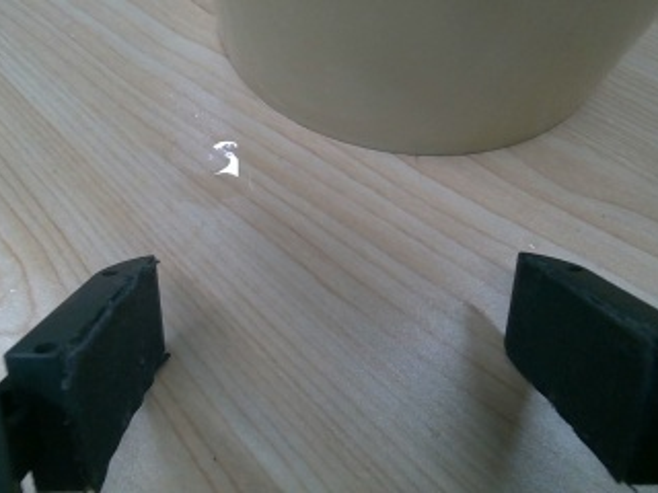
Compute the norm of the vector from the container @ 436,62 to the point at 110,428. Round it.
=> 10 centimetres or so.
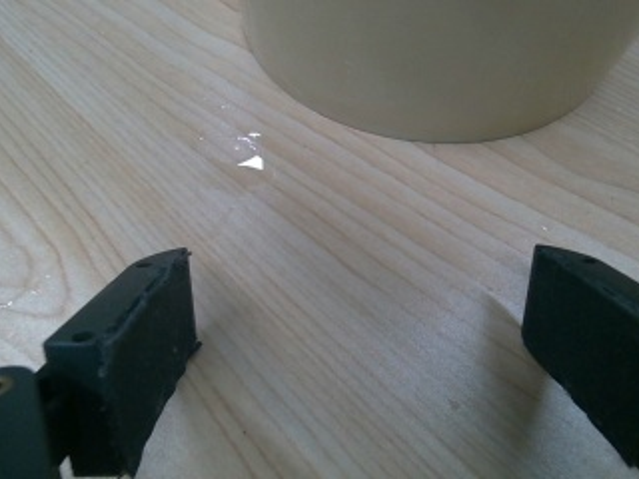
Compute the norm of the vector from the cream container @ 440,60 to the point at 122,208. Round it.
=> 9 centimetres or so.
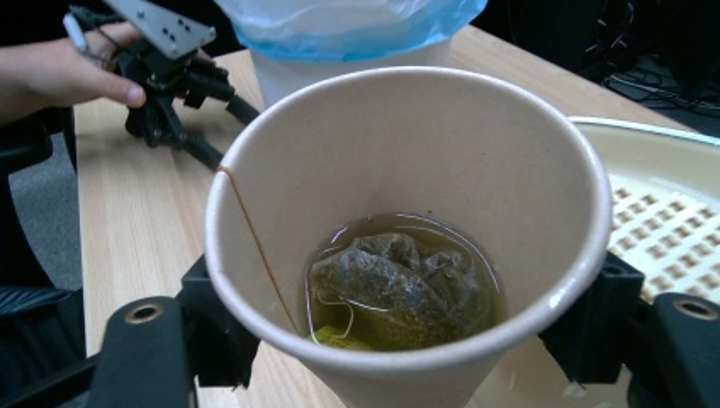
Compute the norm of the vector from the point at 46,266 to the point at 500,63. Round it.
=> 134 centimetres or so.
